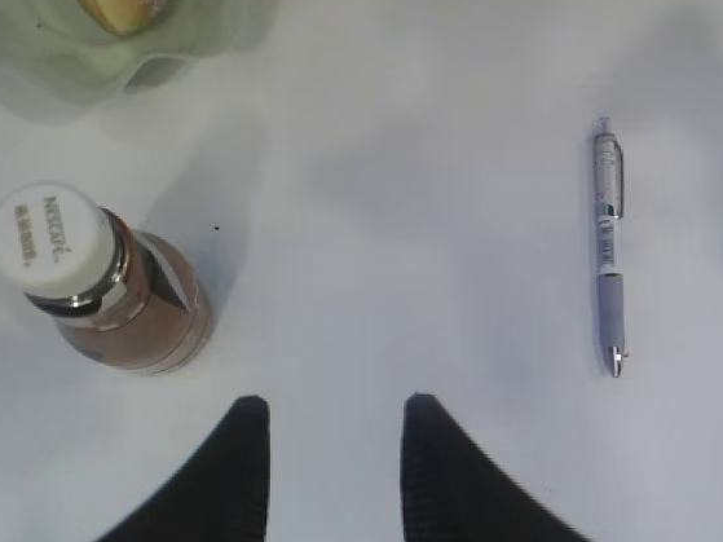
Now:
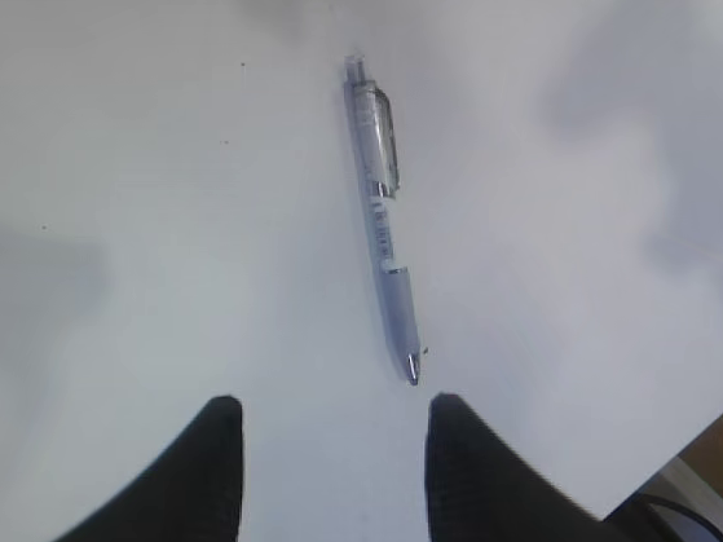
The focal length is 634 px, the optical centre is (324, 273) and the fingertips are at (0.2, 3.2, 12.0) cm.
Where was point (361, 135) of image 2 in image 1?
[597, 172]
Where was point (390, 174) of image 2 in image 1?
[617, 202]
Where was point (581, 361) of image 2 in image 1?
out of view
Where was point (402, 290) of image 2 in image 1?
[615, 290]
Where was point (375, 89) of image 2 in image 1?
[614, 140]
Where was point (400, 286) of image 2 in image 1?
[613, 287]
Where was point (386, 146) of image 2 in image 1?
[616, 183]
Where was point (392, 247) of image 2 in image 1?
[613, 255]
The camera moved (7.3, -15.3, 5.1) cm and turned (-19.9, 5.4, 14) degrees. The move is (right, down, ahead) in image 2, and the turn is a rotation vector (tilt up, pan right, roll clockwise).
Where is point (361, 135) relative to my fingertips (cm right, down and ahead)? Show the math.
Same point in image 1: (597, 172)
Lens distortion: small
Corrected for the turn = (597, 172) rotated by (19.9, -5.4, -14) degrees = (498, -134)
Parallax in y = -134 - 135 = -269 px
Pixels from centre = -134 - 273 = -407 px
Depth = (focal length × move down - pixels from centre × move ahead) / parallax = (634 × (-15.3) - (-407) × 5.1) / (-269) = (-9700.2 - (-2075.7)) / (-269) = -7624.5 / (-269) = 28.3 cm
Right of the camera = (x - centre x) × depth / focal length = (361 - 324) × 28.3 / 634 = 1.7 cm
Down from the camera = (y - centre y) × depth / focal length = (135 - 273) × 28.3 / 634 = -6.2 cm
From the fingertips = (right, down, depth) - fingertips = (1.7, -6.2, 28.3) - (0.2, 3.2, 12.0) = (1.5, -9.4, 16.3) cm
Between the fingers? no
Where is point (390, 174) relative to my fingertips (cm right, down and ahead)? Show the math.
Same point in image 1: (617, 202)
Lens distortion: small
Corrected for the turn = (617, 202) rotated by (19.9, -5.4, -14) degrees = (523, -102)
Parallax in y = -102 - 174 = -276 px
Pixels from centre = -102 - 273 = -375 px
Depth = (focal length × move down - pixels from centre × move ahead) / parallax = (634 × (-15.3) - (-375) × 5.1) / (-276) = (-9700.2 - (-1912.5)) / (-276) = -7787.7 / (-276) = 28.2 cm
Right of the camera = (x - centre x) × depth / focal length = (390 - 324) × 28.2 / 634 = 2.9 cm
Down from the camera = (y - centre y) × depth / focal length = (174 - 273) × 28.2 / 634 = -4.4 cm
From the fingertips = (right, down, depth) - fingertips = (2.9, -4.4, 28.2) - (0.2, 3.2, 12.0) = (2.7, -7.6, 16.2) cm
Between the fingers? no
